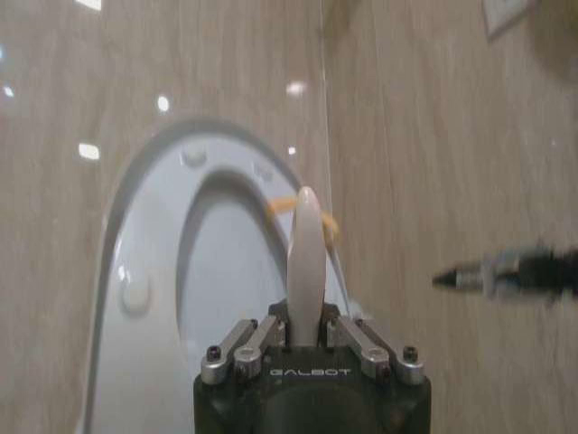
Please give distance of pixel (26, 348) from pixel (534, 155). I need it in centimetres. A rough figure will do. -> Approx. 99 cm
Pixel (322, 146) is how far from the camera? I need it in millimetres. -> Approx. 1044 mm
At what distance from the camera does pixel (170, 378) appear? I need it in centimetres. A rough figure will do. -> Approx. 36 cm
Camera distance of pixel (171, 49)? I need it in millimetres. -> Approx. 833 mm
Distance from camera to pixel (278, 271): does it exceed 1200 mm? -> No
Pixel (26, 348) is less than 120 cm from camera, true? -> Yes
